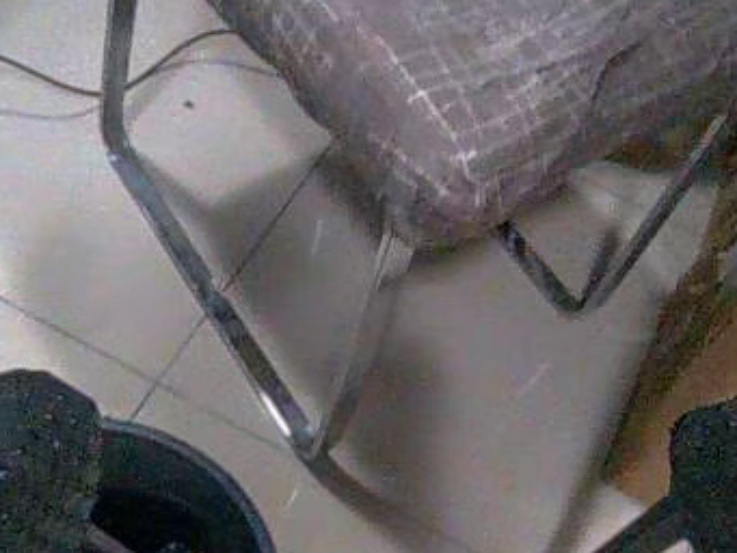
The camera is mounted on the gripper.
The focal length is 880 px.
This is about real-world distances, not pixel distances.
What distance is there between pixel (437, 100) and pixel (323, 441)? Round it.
Around 37 centimetres.
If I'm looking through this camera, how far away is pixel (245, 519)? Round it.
Around 52 centimetres.
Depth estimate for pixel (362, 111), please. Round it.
Around 52 centimetres.
